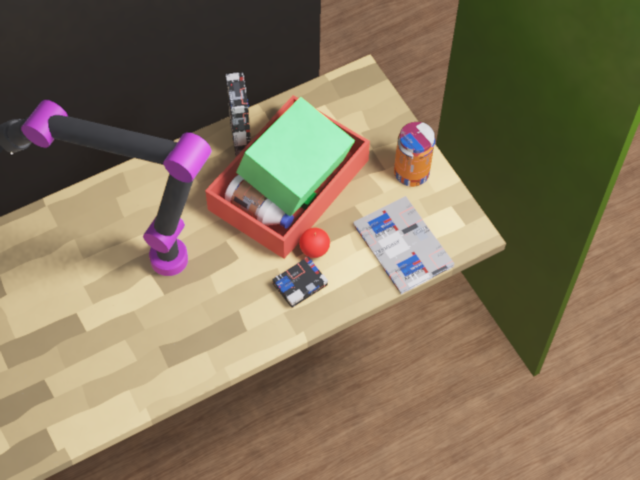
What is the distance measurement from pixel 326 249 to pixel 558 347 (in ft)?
3.922

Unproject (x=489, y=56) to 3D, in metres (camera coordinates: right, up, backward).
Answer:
(0.384, 0.416, -2.880)

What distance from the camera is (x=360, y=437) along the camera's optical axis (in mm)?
3401

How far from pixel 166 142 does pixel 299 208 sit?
522 mm

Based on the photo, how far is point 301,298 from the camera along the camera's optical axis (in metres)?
2.540

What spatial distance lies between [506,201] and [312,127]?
2.439 feet

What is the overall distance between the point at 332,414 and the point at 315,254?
97.0 centimetres

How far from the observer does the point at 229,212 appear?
2601 mm

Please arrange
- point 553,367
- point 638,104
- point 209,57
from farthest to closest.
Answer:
point 553,367, point 209,57, point 638,104

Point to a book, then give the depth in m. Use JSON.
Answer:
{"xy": [403, 244], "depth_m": 2.612}

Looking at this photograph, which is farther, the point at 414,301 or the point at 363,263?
the point at 414,301

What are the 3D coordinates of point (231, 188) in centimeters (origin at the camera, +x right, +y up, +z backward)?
(-18.2, 10.6, -261.1)

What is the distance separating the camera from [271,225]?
264.0 cm

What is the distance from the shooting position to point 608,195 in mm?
2683

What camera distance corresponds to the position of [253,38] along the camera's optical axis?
3027 mm

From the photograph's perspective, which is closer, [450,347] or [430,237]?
[430,237]

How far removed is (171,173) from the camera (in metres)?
2.204

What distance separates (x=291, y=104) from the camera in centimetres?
272.2
